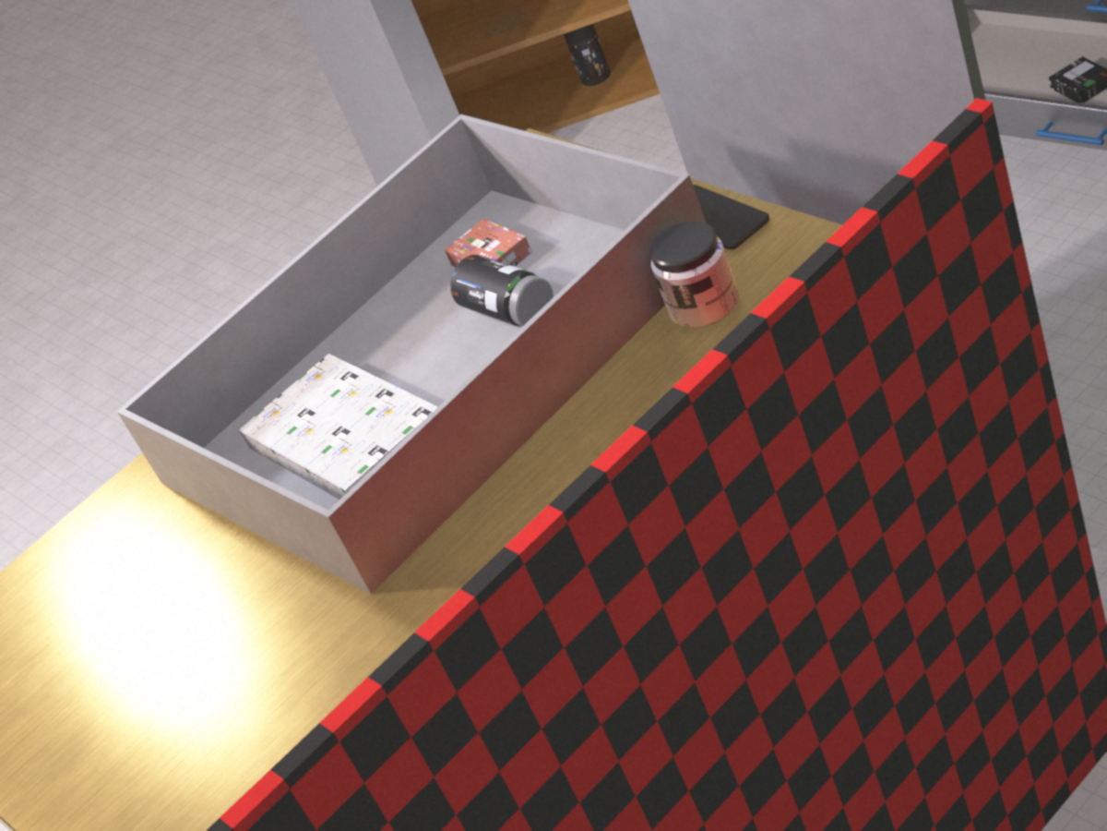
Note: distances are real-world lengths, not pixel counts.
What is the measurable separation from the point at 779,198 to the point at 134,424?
3.367ft

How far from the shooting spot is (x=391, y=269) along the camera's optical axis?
2.57 meters

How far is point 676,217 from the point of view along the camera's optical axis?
91.57 inches

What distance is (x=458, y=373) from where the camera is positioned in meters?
2.38

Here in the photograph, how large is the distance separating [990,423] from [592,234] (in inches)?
22.32

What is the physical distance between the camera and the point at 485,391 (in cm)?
218.5

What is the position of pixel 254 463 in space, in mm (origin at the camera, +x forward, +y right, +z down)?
(2380, -355, 57)

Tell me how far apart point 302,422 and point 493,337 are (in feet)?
0.83

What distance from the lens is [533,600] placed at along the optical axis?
1806 millimetres

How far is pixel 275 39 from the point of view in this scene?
4.97 metres

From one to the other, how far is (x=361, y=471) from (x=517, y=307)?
0.912 ft

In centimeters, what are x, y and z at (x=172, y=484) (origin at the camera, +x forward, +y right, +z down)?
(238.5, -45.2, 8.2)

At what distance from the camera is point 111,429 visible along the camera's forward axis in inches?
155.58

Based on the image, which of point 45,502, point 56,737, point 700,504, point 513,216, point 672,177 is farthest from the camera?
point 45,502

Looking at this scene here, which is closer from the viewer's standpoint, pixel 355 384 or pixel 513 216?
pixel 355 384

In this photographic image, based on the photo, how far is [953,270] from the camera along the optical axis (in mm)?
2088

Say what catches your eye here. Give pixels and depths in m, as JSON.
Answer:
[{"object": "box", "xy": [490, 245], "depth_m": 2.509}]

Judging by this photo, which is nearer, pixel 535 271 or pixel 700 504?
pixel 700 504
